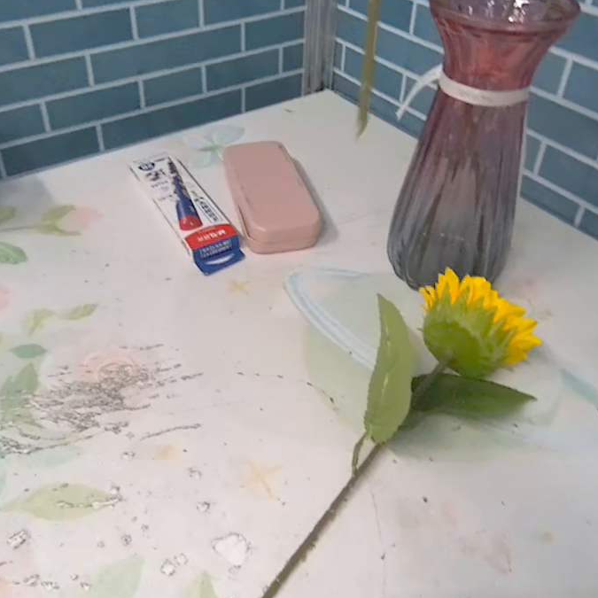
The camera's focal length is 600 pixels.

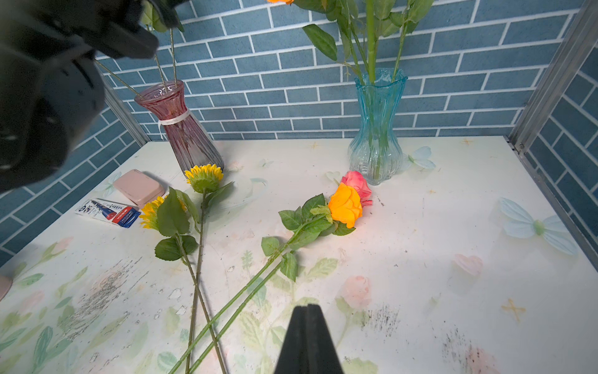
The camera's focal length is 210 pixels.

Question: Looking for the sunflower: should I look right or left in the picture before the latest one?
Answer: Right

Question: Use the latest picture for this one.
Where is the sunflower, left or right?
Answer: Left

